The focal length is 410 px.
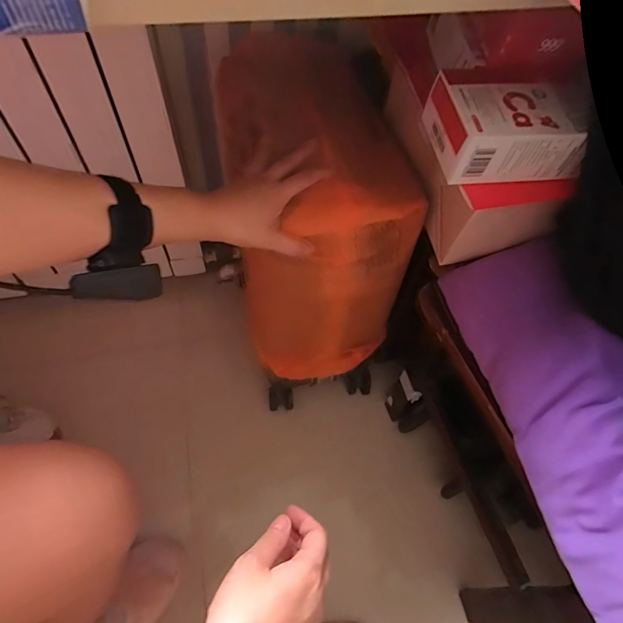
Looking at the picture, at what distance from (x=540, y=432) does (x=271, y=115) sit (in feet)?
1.553

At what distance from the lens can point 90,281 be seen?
0.342 m

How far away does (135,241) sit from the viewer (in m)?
0.346

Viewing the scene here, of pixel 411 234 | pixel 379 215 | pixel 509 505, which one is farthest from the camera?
pixel 509 505

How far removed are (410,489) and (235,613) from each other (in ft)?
2.306

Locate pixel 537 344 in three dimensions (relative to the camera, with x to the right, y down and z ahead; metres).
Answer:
(0.243, 0.035, 0.441)

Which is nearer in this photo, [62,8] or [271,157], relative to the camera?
[62,8]

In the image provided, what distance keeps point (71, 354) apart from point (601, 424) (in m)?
1.056

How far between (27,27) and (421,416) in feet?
2.639

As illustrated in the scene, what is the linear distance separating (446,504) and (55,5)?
0.936m

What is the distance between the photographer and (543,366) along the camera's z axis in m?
0.434

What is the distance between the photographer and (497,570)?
0.743 m

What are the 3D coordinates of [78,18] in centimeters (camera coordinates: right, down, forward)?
(-10.8, -13.6, 19.1)

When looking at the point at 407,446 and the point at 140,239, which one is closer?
the point at 140,239

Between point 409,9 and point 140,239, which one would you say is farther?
point 140,239

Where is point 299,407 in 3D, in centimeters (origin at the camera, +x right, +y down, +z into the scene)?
(-3.1, 24.2, 103.8)

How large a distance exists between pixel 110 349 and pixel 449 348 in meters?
0.823

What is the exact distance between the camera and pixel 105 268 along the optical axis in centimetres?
34.4

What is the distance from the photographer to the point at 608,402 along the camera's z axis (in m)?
0.400

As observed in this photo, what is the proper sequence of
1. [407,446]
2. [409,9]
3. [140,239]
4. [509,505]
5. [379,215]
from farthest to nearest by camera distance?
[407,446] → [509,505] → [379,215] → [140,239] → [409,9]

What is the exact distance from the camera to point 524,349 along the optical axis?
447mm

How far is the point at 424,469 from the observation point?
0.896 meters

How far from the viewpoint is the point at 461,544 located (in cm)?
80.3
